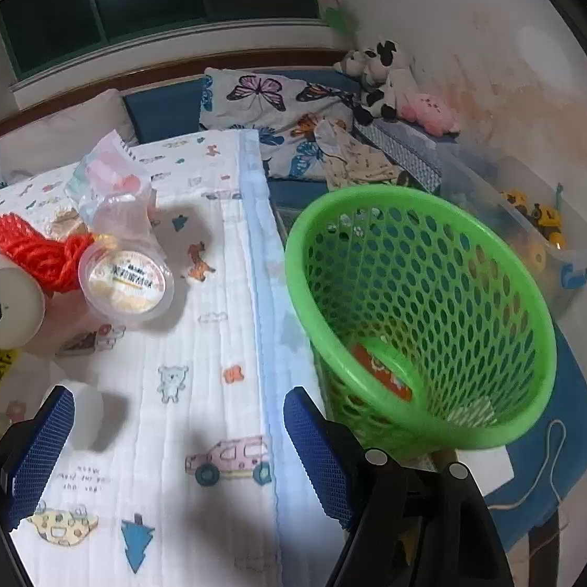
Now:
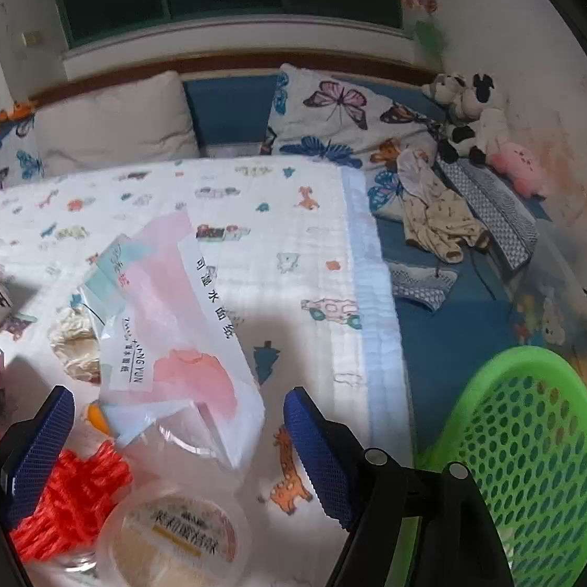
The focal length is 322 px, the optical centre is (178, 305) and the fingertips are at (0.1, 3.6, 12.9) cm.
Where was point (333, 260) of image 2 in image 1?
[225, 175]
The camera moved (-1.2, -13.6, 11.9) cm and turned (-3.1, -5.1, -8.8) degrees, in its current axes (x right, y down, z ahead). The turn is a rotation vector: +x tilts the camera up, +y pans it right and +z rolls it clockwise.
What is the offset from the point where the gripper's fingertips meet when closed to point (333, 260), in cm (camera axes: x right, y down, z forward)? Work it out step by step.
Match in image 1: (225, 175)
Lens distortion: too large to triangulate
Estimated depth ≈ 25.3 cm
Right of the camera ≈ 13.3 cm
Down from the camera ≈ -3.9 cm
From the fingertips = (right, down, depth) − fingertips = (13.3, -3.9, 25.3) − (0.1, 3.6, 12.9) = (13.2, -7.5, 12.4) cm
Between the fingers? no
